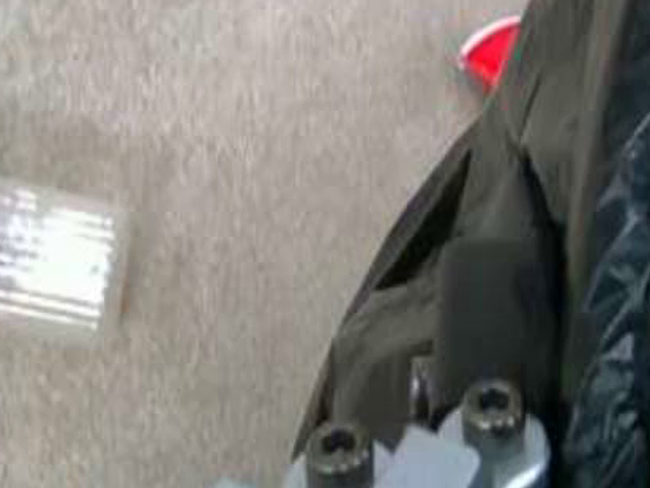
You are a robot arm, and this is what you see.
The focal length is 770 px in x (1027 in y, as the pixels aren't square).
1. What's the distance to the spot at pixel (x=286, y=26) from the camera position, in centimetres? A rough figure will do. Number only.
47
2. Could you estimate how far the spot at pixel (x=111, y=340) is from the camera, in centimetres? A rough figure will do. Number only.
40
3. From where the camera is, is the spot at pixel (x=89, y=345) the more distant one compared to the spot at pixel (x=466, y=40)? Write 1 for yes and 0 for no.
0
